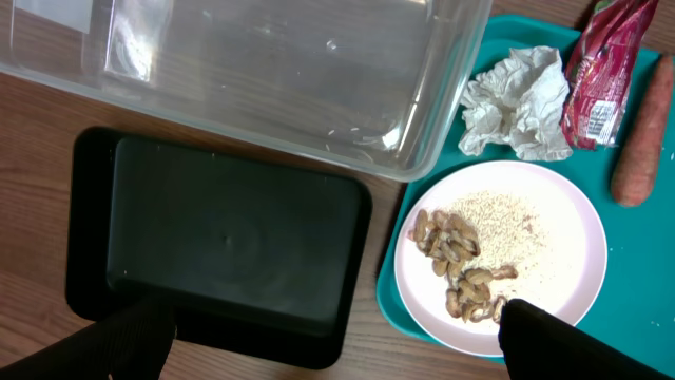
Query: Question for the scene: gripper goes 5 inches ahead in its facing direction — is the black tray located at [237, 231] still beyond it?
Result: yes
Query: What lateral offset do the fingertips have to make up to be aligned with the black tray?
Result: 4 inches left
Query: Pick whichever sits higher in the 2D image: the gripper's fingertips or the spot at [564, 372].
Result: the gripper's fingertips
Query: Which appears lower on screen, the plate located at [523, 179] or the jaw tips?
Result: the jaw tips
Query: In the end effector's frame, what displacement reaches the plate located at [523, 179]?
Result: 6 inches right; 2 inches down; 8 inches forward
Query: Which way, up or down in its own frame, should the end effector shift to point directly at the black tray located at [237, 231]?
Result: down
